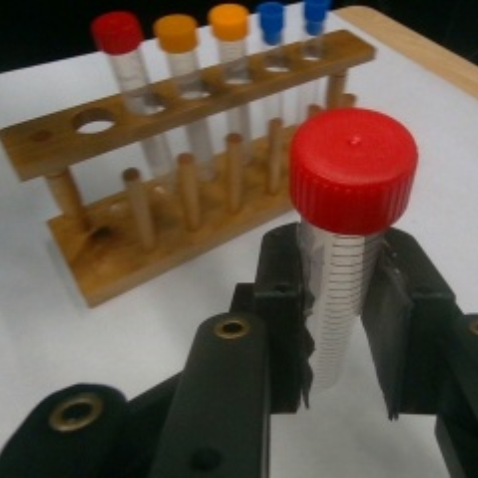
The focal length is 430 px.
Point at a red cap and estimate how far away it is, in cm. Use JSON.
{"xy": [114, 26], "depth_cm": 20.0}
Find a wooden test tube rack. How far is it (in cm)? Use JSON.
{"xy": [126, 236], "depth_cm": 26.8}
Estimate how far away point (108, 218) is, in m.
0.276
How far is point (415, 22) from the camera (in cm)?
148.9
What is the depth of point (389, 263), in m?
0.085
